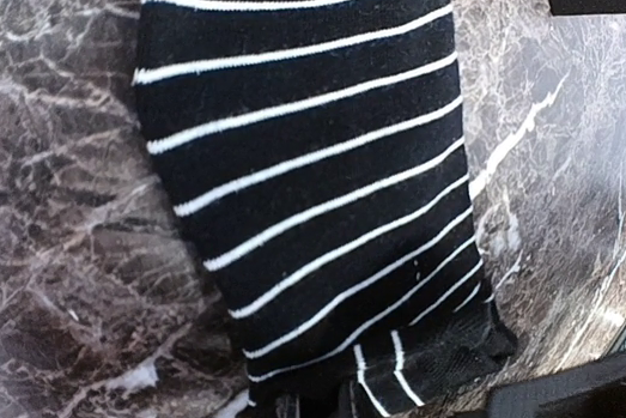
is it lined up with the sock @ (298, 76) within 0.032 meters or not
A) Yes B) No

B)

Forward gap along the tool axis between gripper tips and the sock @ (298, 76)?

1.7 centimeters.

